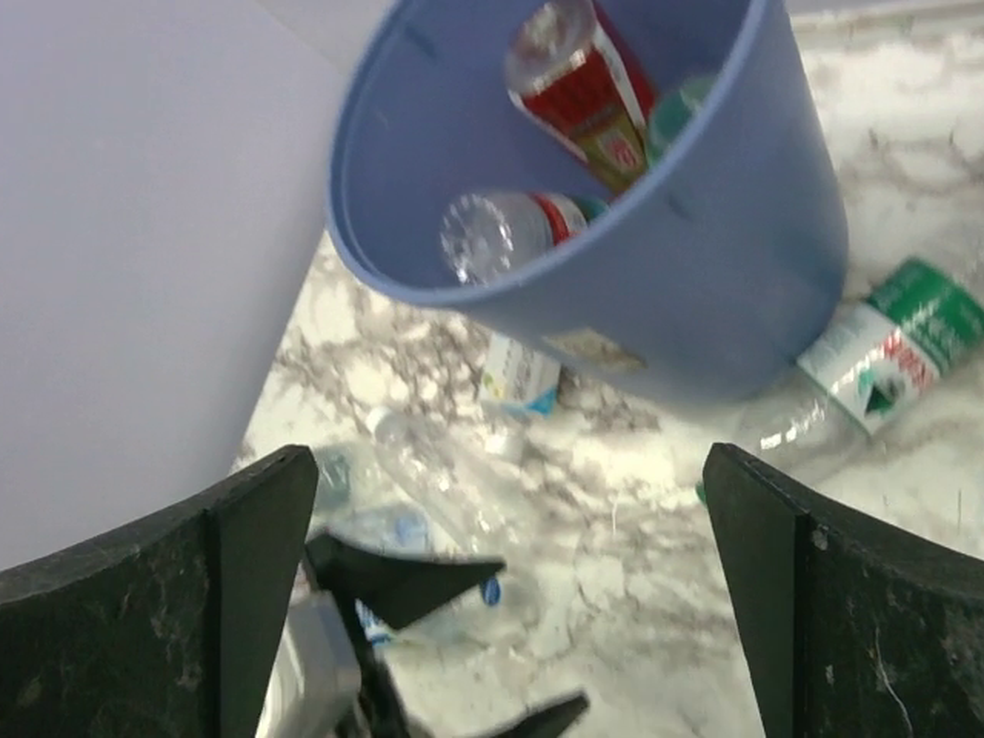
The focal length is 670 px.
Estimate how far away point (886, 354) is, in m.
0.37
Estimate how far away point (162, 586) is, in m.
0.09
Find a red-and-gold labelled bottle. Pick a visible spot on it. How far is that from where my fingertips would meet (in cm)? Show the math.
Where the fingertips would meet: at (506, 456), depth: about 14.9 cm
Red-and-gold labelled bottle: at (574, 77), depth: about 37.4 cm
Forward = object depth - fingertip depth = 37.4 - 14.9 = 22.5 cm
Right of the fingertips: about 2.8 cm
Down from the fingertips: about -18.5 cm
Total distance = sqrt(forward^2 + right^2 + down^2) = sqrt(22.5^2 + 2.8^2 + (-18.5)^2) = 29.3 cm
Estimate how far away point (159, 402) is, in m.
0.79
